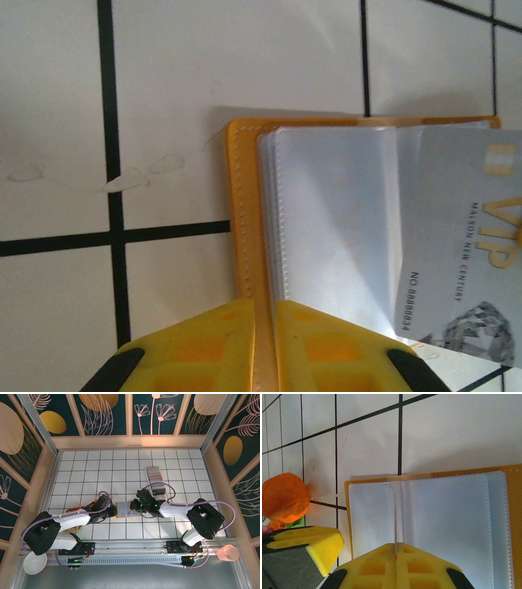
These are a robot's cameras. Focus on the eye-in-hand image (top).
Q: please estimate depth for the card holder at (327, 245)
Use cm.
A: 11.5 centimeters
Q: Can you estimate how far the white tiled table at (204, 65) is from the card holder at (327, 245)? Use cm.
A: 7.4 centimeters
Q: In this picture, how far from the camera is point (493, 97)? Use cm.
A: 18.1 centimeters
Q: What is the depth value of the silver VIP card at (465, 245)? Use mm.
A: 123 millimeters
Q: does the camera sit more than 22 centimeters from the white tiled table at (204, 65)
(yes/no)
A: no
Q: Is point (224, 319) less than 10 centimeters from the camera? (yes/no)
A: yes
